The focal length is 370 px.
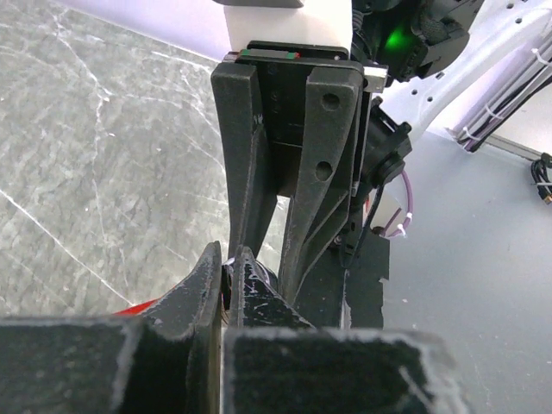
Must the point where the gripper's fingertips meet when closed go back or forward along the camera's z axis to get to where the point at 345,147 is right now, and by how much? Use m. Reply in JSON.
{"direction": "forward", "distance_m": 0.037}

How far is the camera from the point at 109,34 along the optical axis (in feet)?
2.061

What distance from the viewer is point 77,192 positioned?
426 mm

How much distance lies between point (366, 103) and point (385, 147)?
26.0 centimetres

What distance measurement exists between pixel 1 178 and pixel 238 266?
1.394 feet

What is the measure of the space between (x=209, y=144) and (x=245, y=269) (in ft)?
1.484

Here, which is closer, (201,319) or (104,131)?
(201,319)

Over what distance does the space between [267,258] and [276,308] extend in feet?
1.225

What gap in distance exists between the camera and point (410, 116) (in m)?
0.427

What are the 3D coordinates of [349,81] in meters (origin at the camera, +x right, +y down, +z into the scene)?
(0.030, -0.052, 0.156)

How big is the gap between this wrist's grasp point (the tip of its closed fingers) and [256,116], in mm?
72

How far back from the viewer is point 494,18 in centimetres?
40.2

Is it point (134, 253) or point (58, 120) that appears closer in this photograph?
point (134, 253)

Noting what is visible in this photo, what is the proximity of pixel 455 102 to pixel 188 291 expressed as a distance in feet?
2.503

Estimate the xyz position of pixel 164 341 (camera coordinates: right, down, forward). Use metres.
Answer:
(-0.012, 0.015, 0.040)

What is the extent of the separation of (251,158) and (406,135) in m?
0.293

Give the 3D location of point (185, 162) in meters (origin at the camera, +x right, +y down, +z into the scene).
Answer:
(-0.125, -0.061, 0.507)

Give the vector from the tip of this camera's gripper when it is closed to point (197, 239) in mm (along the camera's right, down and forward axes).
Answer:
(-77, 20, 293)

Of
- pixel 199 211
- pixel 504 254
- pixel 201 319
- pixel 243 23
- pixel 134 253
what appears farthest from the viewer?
pixel 504 254

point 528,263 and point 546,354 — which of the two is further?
point 528,263

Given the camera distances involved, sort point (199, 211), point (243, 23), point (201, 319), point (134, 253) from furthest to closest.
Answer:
1. point (199, 211)
2. point (134, 253)
3. point (243, 23)
4. point (201, 319)

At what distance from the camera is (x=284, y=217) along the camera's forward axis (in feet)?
1.651

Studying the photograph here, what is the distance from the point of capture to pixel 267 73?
0.175m

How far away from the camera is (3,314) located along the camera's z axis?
32.6cm

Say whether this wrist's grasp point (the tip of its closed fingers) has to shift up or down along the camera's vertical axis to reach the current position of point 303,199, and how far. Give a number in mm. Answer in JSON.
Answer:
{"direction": "up", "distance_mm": 22}

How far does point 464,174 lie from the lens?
0.693m

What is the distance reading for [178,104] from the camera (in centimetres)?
57.5
